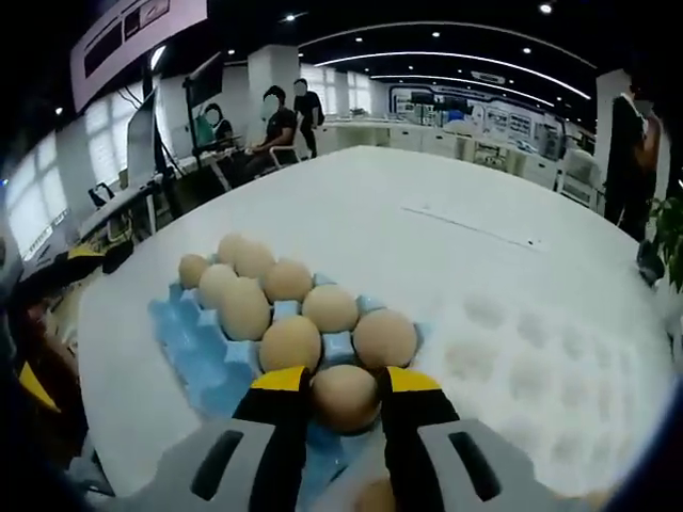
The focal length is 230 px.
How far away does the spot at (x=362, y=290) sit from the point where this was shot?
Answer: Approximately 22.9 centimetres.
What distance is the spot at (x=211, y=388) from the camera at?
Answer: Somewhere near 11.7 centimetres.
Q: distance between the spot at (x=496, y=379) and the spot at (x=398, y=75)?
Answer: Best guess: 633.1 centimetres.
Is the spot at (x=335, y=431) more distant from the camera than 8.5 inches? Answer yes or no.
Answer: No.
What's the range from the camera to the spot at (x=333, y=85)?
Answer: The depth is 454.1 centimetres.
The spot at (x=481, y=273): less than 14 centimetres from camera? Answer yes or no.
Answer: No.
